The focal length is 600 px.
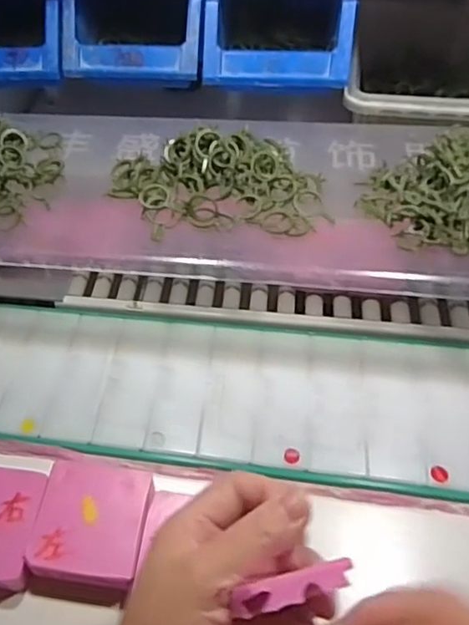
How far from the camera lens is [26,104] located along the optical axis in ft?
2.295

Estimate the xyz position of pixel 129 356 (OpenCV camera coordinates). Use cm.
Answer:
(-8.3, 3.4, 47.0)

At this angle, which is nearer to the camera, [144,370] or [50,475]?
[50,475]

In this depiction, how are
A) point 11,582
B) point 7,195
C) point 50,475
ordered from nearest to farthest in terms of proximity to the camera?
point 11,582, point 50,475, point 7,195

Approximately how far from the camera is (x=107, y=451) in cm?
42.8

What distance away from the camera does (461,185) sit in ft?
1.373

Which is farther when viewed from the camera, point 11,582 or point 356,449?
point 356,449

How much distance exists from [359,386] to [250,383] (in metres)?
0.080

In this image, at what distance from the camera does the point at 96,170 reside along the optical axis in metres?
0.489

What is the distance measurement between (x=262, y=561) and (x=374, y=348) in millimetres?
242

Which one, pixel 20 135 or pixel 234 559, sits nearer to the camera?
pixel 234 559

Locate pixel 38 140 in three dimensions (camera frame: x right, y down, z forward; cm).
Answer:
(-16.6, -14.6, 48.6)

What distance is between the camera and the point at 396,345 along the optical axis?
477mm

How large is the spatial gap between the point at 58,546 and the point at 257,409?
162 millimetres

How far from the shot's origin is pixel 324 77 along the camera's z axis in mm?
491

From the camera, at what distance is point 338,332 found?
489 millimetres

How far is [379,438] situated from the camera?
433 mm

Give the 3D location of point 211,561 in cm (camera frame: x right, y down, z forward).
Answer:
(-1.1, 10.5, 26.6)

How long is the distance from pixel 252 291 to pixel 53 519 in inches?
9.69

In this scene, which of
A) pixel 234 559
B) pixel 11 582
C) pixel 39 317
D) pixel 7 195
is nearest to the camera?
pixel 234 559

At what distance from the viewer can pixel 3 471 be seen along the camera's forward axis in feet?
1.303

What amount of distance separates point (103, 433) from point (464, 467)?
24.6cm

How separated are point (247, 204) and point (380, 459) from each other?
7.82 inches
